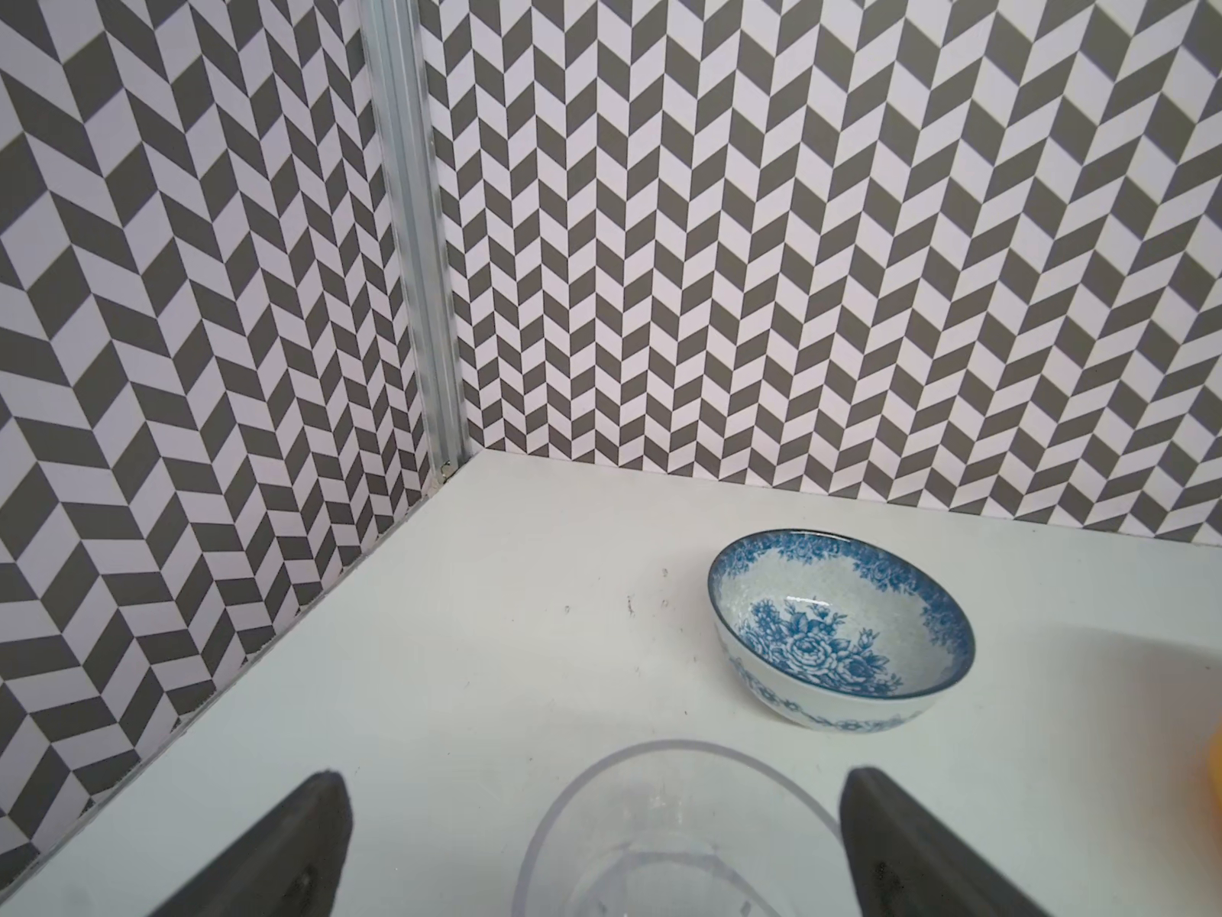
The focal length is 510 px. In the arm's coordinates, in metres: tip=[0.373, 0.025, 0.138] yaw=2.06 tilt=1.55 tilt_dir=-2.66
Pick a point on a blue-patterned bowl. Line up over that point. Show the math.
Blue-patterned bowl: at (839, 627)
Where the gripper would land: below the picture
Gap right in the picture ≈ 0.167 m
Gap up in the picture ≈ 0.161 m
Picture right, in the arm's axes = (cos(yaw), sin(yaw)) = (cos(2.06), sin(2.06)) = (-0.470, 0.883)
Picture up, in the arm's axes = (-sin(yaw), cos(yaw)) = (-0.883, -0.470)
Move = gap right * picture right + gap up * picture up = 0.167 * (-0.470, 0.883) + 0.161 * (-0.883, -0.470) = (-0.221, 0.072) m
Goal = tip + move = (0.373, 0.025) + (-0.221, 0.072) = (0.152, 0.097) m
Length of the move = sqrt((-0.221)^2 + 0.072^2) = 0.232 m
Lined up before moving (within 0.02 m)? 0.232 >= 0.02, so no
